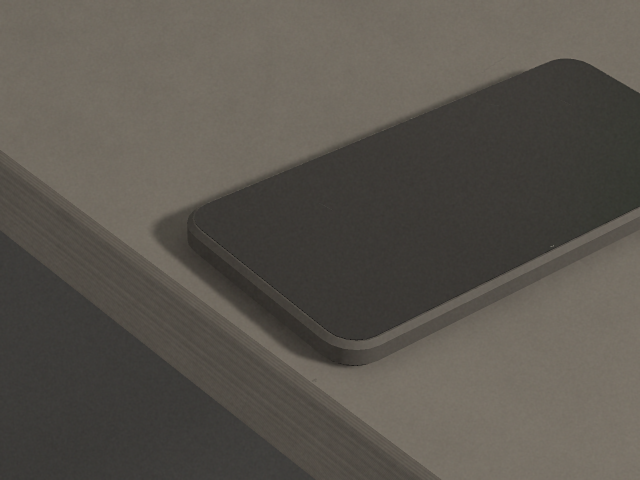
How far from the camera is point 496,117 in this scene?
1.811 ft

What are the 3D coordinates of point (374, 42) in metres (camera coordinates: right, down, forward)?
(0.018, -0.064, 0.601)

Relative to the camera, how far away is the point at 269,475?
1.70m

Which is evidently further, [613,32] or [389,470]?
[613,32]

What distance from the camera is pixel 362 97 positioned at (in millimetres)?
573

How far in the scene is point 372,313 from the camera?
1.550 feet

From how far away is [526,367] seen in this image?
471mm

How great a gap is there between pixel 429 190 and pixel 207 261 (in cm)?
6.8

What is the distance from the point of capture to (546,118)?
55.3 centimetres

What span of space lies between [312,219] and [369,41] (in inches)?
4.52

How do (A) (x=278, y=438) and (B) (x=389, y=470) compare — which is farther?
(A) (x=278, y=438)

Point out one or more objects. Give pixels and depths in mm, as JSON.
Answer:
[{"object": "phone", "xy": [434, 212], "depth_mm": 510}]

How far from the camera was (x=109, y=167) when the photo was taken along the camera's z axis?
0.54 metres

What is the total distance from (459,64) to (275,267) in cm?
13.6

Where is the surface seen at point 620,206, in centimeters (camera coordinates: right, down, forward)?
(8.4, -0.9, 51.7)

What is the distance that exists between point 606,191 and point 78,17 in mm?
190

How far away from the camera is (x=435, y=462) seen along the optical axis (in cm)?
44.1

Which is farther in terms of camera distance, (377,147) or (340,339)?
(377,147)
